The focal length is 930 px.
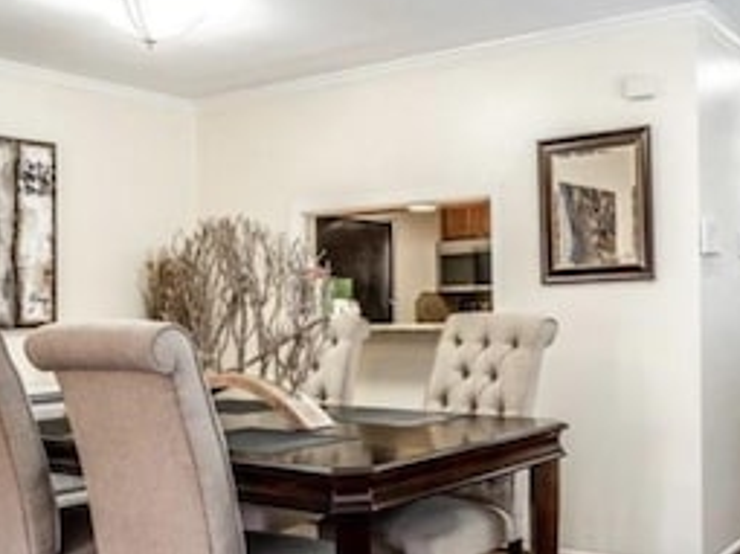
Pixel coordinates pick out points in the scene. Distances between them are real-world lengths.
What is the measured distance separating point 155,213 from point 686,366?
10.1ft

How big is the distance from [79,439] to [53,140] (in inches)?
118

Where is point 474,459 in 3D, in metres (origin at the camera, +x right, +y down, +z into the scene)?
(0.28, 0.49, 2.46)

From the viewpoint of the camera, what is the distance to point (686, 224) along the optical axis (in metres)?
3.66

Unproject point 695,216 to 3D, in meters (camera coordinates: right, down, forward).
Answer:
(1.32, -0.25, 3.64)

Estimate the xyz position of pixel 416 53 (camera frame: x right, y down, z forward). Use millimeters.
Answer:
(239, -1050, 4462)

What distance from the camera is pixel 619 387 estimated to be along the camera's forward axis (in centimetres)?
383

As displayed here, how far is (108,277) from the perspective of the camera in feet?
17.0

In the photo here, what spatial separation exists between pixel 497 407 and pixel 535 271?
103 centimetres

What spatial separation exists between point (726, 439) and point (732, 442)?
8 cm

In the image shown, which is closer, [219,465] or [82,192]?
[219,465]

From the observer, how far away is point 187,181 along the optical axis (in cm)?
554

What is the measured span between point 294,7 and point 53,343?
2070 millimetres

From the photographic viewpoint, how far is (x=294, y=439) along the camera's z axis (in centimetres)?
269

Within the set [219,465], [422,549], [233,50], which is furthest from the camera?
[233,50]

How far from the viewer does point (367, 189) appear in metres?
4.70

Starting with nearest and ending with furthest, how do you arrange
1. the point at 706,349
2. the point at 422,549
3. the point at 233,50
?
the point at 422,549
the point at 706,349
the point at 233,50

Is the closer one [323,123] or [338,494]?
[338,494]

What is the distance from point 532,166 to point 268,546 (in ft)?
7.53

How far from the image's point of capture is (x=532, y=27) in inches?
157

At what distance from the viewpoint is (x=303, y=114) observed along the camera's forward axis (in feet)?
16.5

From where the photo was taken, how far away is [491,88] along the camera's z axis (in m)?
4.26
